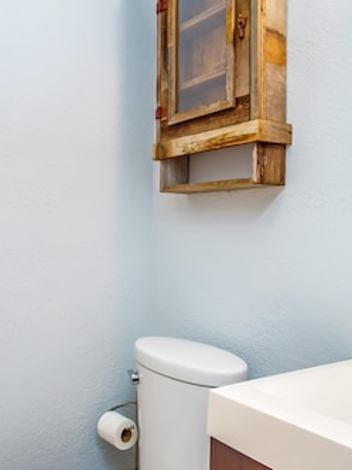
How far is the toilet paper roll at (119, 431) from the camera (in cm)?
140.2
